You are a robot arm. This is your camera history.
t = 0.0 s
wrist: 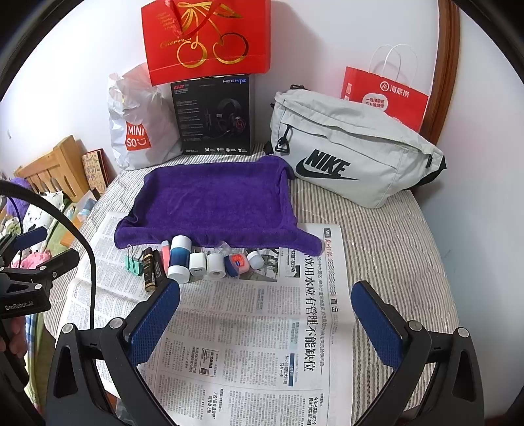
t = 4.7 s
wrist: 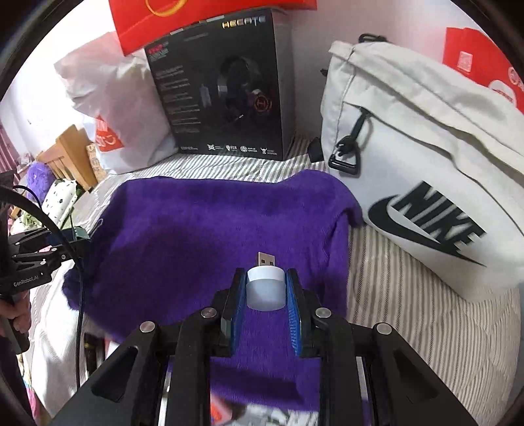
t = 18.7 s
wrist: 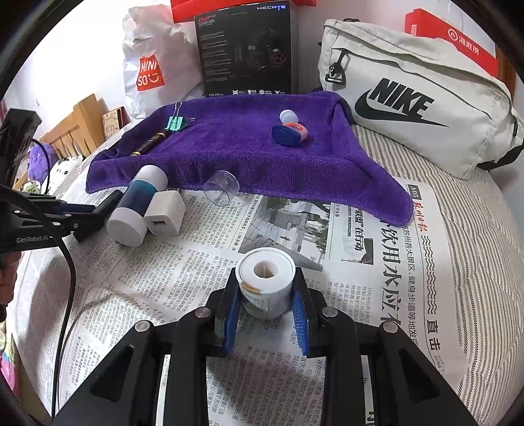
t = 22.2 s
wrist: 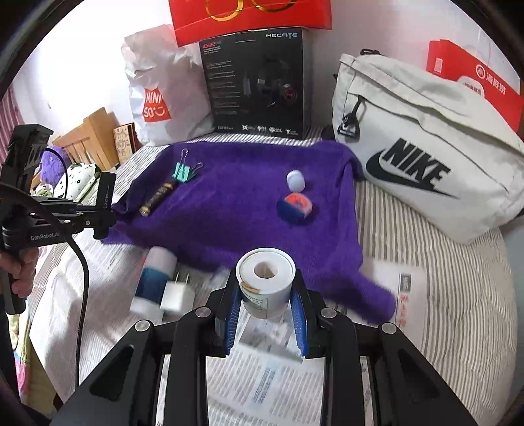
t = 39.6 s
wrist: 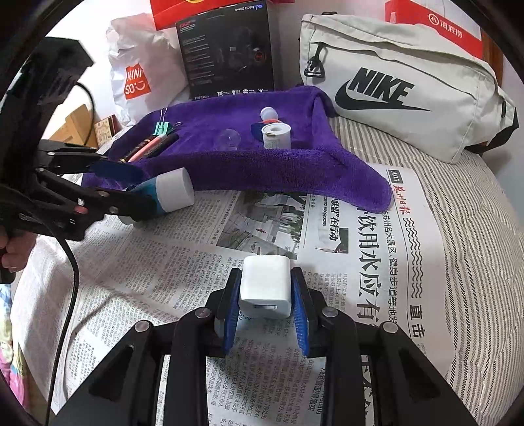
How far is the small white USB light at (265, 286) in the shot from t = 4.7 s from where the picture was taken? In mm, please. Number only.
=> 109
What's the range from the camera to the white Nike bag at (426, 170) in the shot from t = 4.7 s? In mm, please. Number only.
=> 126
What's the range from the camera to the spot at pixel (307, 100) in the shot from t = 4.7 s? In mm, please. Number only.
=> 293
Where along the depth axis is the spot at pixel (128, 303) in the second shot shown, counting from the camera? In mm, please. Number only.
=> 181
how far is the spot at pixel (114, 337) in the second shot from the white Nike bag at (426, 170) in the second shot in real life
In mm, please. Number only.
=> 350
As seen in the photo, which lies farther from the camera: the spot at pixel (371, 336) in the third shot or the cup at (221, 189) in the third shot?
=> cup at (221, 189) in the third shot
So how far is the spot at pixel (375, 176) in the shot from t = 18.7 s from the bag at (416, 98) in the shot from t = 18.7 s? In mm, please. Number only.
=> 183
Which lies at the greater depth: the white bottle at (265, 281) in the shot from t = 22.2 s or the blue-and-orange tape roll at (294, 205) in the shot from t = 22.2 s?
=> blue-and-orange tape roll
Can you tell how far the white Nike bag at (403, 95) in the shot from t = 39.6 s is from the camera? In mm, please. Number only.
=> 183
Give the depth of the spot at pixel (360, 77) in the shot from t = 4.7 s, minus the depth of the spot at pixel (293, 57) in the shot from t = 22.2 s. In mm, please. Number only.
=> -121
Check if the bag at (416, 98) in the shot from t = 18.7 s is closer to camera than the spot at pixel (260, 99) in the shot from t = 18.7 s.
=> Yes
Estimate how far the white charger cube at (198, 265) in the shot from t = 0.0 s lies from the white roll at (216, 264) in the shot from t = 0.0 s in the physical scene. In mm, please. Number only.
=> 30
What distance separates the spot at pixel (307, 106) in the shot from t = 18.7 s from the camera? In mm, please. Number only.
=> 279
